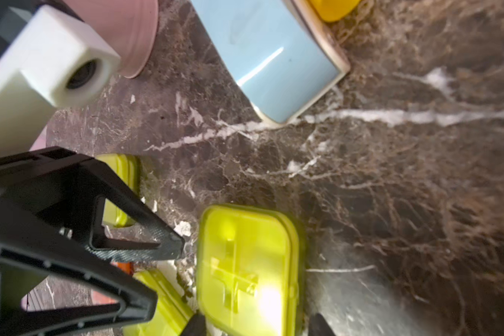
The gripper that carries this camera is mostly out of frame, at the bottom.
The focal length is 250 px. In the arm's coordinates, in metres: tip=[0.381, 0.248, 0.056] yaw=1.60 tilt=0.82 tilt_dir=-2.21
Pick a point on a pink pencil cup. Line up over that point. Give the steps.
Pink pencil cup: at (100, 7)
Going straight down, the gripper lands at: (315, 288)
Error right in the picture ≈ -0.161 m
Error up in the picture ≈ 0.182 m
Picture right, in the arm's axes = (cos(yaw), sin(yaw)) = (cos(1.60), sin(1.60)) = (-0.029, 1.000)
Picture up, in the arm's axes = (-sin(yaw), cos(yaw)) = (-1.000, -0.029)
Move = error right × picture right + error up × picture up = -0.161 × (-0.029, 1.000) + 0.182 × (-1.000, -0.029) = (-0.177, -0.166) m
New position = tip + move = (0.381, 0.248) + (-0.177, -0.166) = (0.204, 0.082) m
Length of the move = √((-0.177)² + (-0.166)²) = 0.243 m
Lined up to begin with (within 0.02 m)? 0.243 ≥ 0.02, so no
